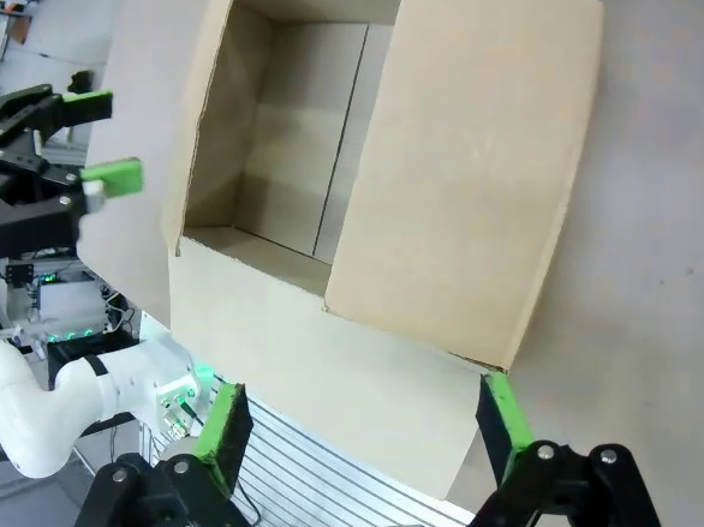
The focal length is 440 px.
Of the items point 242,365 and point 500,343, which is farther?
point 242,365

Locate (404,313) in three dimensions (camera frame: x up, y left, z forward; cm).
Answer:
(-3.0, -3.1, 25.9)

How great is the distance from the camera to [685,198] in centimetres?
26.8

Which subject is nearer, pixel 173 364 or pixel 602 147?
pixel 602 147

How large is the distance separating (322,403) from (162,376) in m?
0.476

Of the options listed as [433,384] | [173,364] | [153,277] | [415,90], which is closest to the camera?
[415,90]

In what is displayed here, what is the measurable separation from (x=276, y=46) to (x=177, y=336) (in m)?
0.348

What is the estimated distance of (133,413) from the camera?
69.7 cm

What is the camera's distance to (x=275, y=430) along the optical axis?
2.218ft

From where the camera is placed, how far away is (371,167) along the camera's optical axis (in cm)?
24.9

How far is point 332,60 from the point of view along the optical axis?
41.4cm

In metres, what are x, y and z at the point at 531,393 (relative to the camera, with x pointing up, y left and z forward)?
(-0.111, -0.155, 0.343)

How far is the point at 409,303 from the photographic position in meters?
0.258

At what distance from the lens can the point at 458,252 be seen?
0.806 feet

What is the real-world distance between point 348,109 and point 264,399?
290 millimetres

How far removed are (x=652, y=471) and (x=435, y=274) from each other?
0.279m

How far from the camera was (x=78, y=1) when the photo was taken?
2.408 metres

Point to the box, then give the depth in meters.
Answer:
(464,149), 0.234 meters
